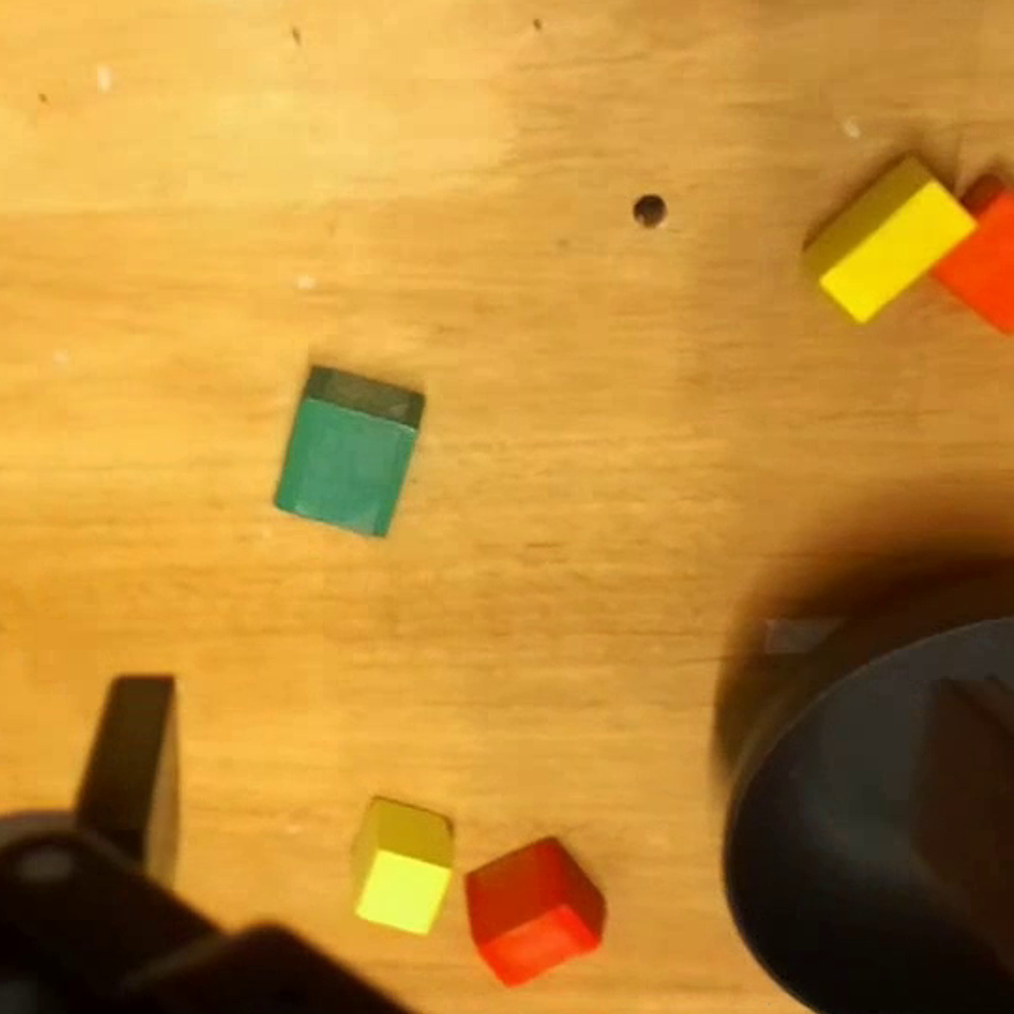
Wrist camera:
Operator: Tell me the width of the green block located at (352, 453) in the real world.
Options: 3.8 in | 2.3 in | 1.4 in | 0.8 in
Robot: 1.4 in
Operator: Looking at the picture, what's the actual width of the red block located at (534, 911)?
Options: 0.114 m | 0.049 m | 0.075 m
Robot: 0.049 m
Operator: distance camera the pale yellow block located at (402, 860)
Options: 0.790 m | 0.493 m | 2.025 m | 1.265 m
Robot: 0.493 m
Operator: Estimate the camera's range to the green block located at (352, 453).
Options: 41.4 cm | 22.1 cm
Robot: 41.4 cm
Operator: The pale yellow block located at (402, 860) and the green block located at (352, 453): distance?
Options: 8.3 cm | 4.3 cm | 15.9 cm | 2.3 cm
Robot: 15.9 cm
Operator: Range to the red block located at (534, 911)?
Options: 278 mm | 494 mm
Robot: 494 mm
